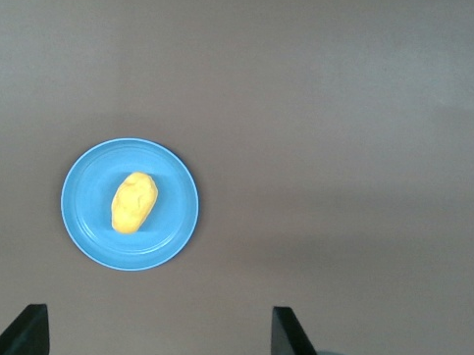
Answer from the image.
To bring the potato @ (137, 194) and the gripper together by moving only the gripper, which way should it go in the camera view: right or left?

Left.

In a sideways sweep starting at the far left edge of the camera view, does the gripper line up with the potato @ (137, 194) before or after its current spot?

Before.

